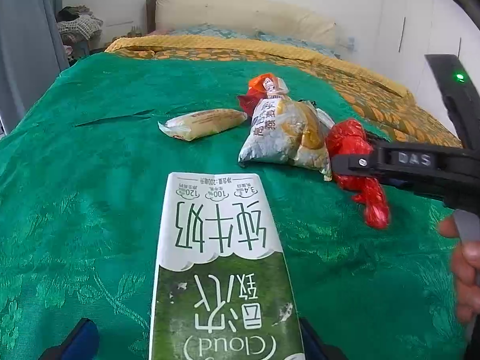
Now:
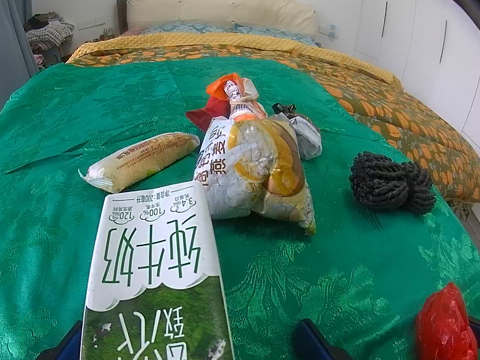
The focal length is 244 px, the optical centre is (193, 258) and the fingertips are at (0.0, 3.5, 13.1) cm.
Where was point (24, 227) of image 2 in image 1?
[106, 159]
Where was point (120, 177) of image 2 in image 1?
[194, 129]
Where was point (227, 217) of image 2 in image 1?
[272, 161]
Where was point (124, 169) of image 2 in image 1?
[197, 125]
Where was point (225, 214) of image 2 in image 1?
[271, 157]
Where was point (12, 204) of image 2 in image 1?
[89, 144]
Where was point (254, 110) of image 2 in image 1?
[287, 99]
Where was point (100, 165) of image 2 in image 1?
[178, 119]
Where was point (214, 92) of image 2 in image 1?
[255, 86]
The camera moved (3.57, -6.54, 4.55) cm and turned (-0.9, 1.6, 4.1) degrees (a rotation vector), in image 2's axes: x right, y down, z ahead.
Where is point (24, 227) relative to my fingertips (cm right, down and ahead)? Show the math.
Same point in image 1: (106, 159)
Lens distortion: too large to triangulate
Depth ≈ 14.8 cm
Right of the camera ≈ -12.5 cm
Down from the camera ≈ -2.3 cm
From the fingertips = (right, down, depth) − fingertips = (-12.5, -2.3, 14.8) − (0.0, 3.5, 13.1) = (-12.5, -5.8, 1.7) cm
Would closing now pinch that exact spot? no
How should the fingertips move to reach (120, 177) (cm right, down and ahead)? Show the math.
Same point in image 1: (194, 129)
Lens distortion: noticeable, but triangulation still works here
Corrected for the turn = (194, 129) rotated by (0.9, -1.6, -4.1) degrees = (178, 124)
Parallax in x = 178 − 120 = 58 px
Pixels from centre = 178 − 193 = -15 px
Depth = (focal length × move right − pixels from centre × move ahead) / parallax = (244 × 3.57 − (-15) × 4.55) / 58 = (871.08 − (-68.25)) / 58 = 939.33 / 58 = 16.2 cm
Right of the camera ≈ -5.2 cm
Down from the camera ≈ -5.7 cm
From the fingertips = (right, down, depth) − fingertips = (-5.2, -5.7, 16.2) − (0.0, 3.5, 13.1) = (-5.2, -9.2, 3.1) cm
Would closing now pinch that exact spot? no
